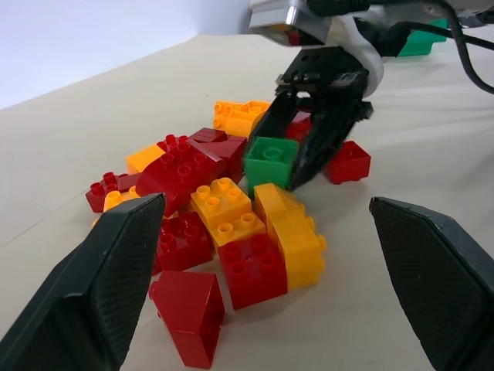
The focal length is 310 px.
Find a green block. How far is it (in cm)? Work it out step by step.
Position in the image: (272, 160)
Opposite edges: (244, 166), (292, 168)
Apparent span = √((292 - 244)² + (168 - 166)²) = 48 px
Physical span ≈ 3.4 cm
Depth = focal length × physical span / apparent span = 310 × 3.4 / 48 = 22.0 cm
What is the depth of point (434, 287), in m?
0.07
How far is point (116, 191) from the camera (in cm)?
21.9
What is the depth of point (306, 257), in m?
0.16
